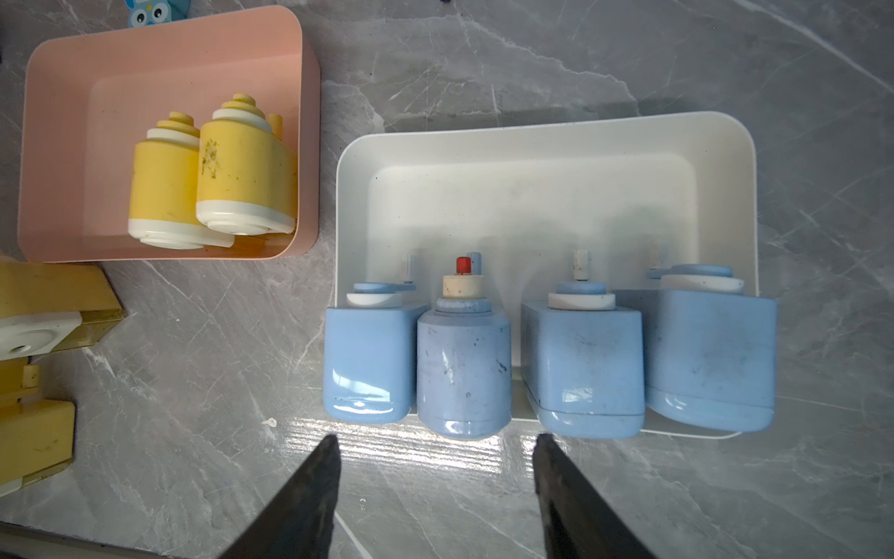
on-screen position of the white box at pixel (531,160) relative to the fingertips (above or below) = above
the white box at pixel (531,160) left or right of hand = right
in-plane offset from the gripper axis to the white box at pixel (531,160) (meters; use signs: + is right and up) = [0.072, 0.051]
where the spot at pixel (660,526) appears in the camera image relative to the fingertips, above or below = below
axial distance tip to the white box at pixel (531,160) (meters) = 0.196
